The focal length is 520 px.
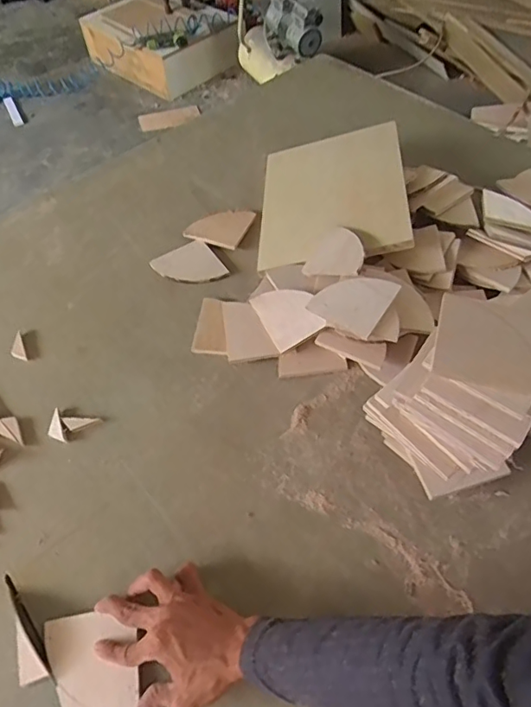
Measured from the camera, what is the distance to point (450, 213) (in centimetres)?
84.5

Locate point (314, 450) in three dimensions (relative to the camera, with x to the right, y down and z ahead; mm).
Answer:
(64, 126, 677)

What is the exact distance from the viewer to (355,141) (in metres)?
0.90

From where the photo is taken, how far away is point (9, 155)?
231.5 centimetres

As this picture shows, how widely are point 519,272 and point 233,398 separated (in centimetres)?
46.6

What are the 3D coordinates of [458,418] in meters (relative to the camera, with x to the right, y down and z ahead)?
(0.185, 0.062, 0.494)

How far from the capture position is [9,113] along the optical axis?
2.46 m

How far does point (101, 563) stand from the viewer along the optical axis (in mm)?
613

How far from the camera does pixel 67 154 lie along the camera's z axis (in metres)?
2.32

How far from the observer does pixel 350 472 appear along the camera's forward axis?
0.66 meters

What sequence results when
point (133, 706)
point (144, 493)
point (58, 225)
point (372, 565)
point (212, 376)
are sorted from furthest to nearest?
point (58, 225) > point (212, 376) > point (144, 493) > point (372, 565) > point (133, 706)

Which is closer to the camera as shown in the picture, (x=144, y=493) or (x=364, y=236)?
(x=144, y=493)

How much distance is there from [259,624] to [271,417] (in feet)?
0.87

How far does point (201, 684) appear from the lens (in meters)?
0.49

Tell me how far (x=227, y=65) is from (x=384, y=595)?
266.6 centimetres

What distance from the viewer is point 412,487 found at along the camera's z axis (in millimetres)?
635

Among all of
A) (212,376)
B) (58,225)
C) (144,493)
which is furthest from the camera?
(58,225)

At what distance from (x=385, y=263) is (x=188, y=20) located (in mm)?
2280

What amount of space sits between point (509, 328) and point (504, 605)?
0.30 meters

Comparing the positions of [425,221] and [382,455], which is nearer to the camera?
[382,455]

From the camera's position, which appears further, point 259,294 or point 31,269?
point 31,269

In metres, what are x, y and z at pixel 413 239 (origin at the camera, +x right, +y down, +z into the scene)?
(0.228, -0.175, 0.783)

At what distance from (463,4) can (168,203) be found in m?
2.11
